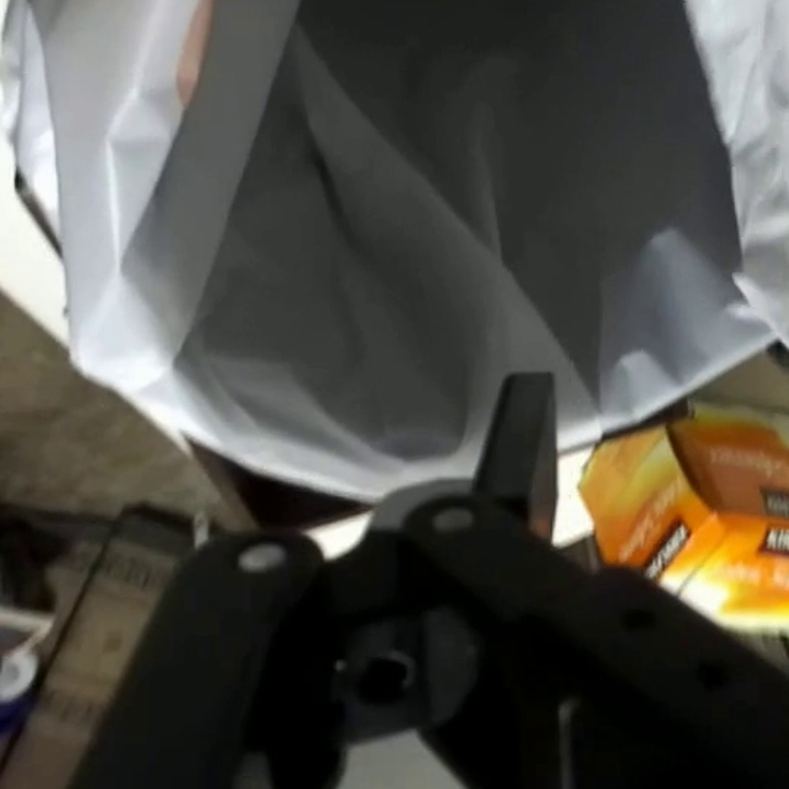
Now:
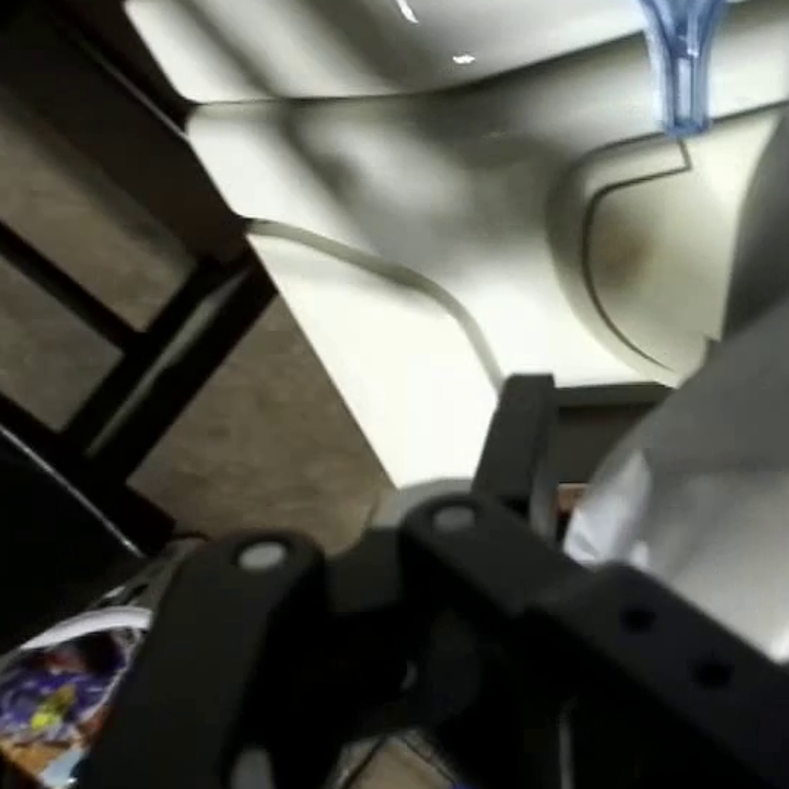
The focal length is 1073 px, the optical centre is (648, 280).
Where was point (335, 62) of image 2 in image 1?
out of view
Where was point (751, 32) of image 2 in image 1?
out of view
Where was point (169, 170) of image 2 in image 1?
out of view
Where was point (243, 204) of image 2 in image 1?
out of view
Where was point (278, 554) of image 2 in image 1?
on the gripper
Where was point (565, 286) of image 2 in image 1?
out of view
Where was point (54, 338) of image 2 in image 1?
out of view
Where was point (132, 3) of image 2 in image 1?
out of view
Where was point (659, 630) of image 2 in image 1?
on the gripper
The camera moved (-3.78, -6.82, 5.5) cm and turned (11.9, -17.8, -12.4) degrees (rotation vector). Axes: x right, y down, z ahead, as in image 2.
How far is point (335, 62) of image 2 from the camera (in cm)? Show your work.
Match in image 1: out of view, so can't triangulate
Depth by eye ~ 43.0 cm
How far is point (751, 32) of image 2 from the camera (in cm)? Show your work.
Match in image 1: out of view, so can't triangulate
Depth by eye ~ 39.0 cm
